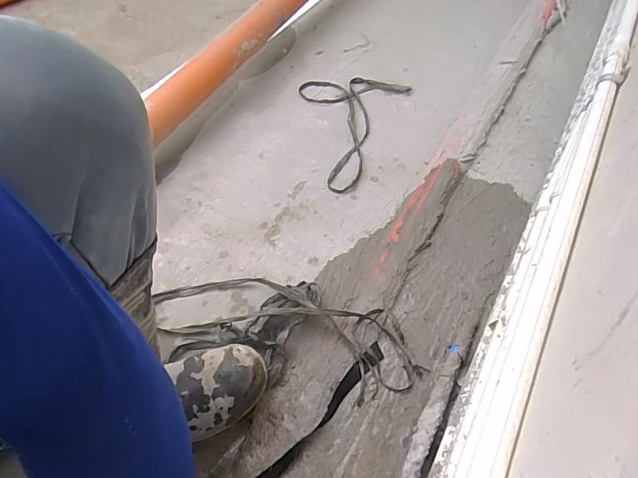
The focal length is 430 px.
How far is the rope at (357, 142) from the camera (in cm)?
99.9
